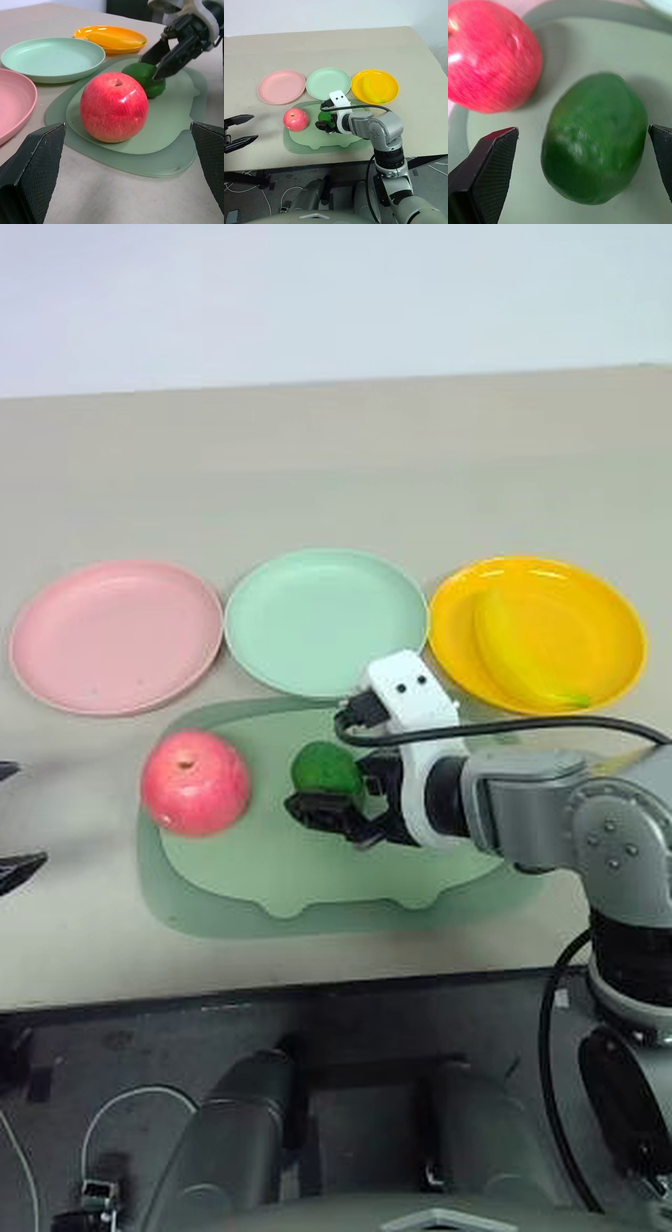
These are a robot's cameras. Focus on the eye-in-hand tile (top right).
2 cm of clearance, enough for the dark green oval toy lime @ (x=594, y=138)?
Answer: No
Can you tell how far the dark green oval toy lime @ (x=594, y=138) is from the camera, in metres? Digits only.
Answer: 0.087
